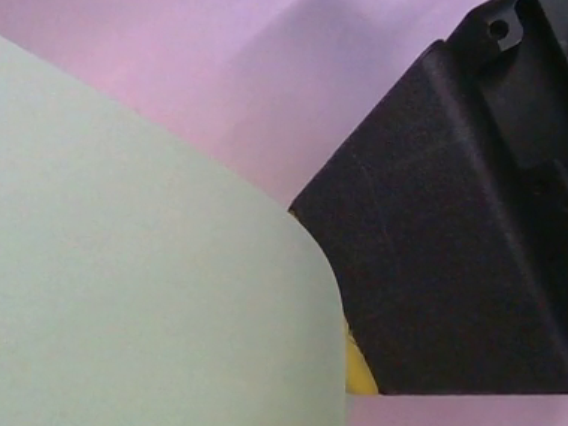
Input: How far away from the viewer does the sheet at (78, 328) sit, in cm?
Output: 12.4
Input: I need to know if the spot at (266, 156) is closer than 7 cm to the camera. (Y/N)
Output: N
Input: The spot at (202, 307) nearer to the lens than the spot at (444, 84)? (Y/N)
Output: N
Input: How far into the scene is the spot at (226, 416), counting from the camera, in cm?
Output: 13.0
Input: How far off is the spot at (558, 344) from whoever took this picture, in cm?
Output: 8.5
Input: how far is the sheet at (78, 328) from the spot at (558, 344) in real life
(in cm)
Output: 9.3
